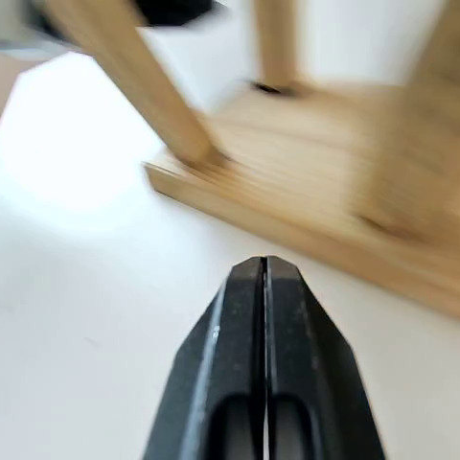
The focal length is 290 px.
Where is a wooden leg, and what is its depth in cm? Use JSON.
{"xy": [275, 14], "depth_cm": 19.8}
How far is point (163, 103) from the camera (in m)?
0.16
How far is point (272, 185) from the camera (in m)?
0.17
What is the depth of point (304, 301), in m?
0.07
